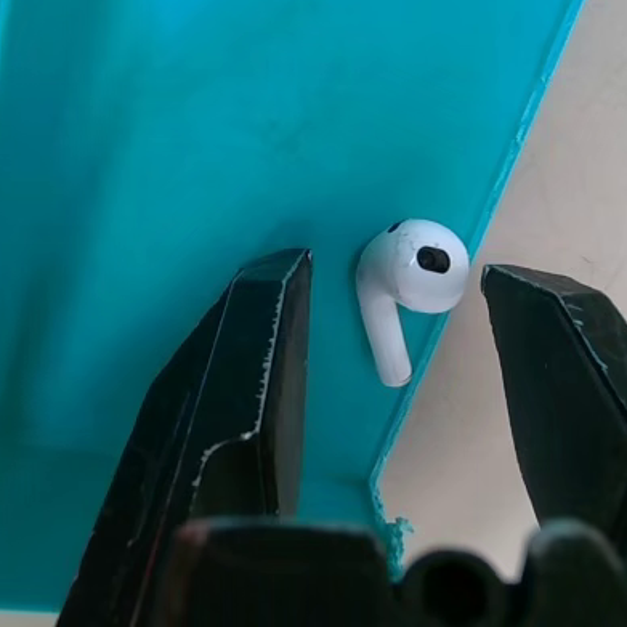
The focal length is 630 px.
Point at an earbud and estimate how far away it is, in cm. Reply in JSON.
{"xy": [406, 279], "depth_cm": 10.0}
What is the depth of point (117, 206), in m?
0.10
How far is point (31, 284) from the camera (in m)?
0.10
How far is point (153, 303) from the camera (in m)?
0.11
